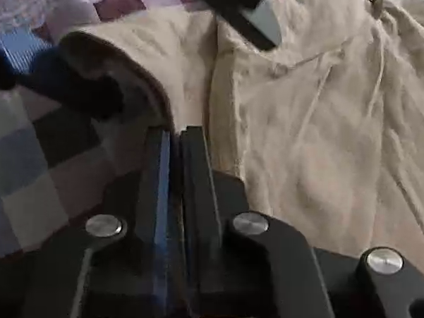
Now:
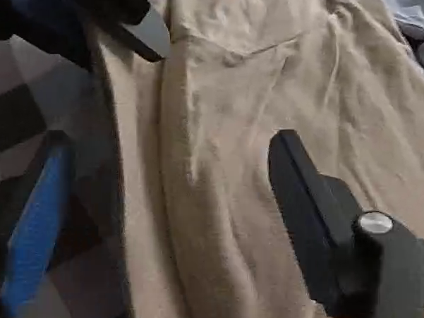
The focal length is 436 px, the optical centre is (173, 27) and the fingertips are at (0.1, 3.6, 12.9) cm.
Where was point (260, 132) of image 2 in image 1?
[305, 141]
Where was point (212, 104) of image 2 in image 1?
[257, 115]
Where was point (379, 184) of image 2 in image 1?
[421, 189]
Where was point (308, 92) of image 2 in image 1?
[354, 99]
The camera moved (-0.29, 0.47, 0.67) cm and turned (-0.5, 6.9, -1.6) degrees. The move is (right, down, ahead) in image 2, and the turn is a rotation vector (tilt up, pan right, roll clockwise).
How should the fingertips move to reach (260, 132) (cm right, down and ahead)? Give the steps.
In image 1: (305, 141)
Lens distortion: too large to triangulate
Depth by eye ≈ 18.1 cm
Right of the camera ≈ 3.7 cm
Down from the camera ≈ 4.5 cm
From the fingertips = (right, down, depth) − fingertips = (3.7, 4.5, 18.1) − (0.1, 3.6, 12.9) = (3.6, 0.9, 5.2) cm
If I closed now, would that point be between the fingertips? no
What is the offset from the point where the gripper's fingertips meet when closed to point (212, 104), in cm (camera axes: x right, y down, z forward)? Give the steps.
In image 1: (257, 115)
Lens distortion: too large to triangulate
Depth by eye ≈ 17.7 cm
Right of the camera = (x − centre x) × depth ÷ focal length = (212 − 173) × 17.7 ÷ 436 = 1.6 cm
Down from the camera = (y − centre y) × depth ÷ focal length = (104 − 27) × 17.7 ÷ 436 = 3.1 cm
From the fingertips = (right, down, depth) − fingertips = (1.6, 3.1, 17.7) − (0.1, 3.6, 12.9) = (1.5, -0.5, 4.8) cm
If I closed now, would that point be between the fingertips? no
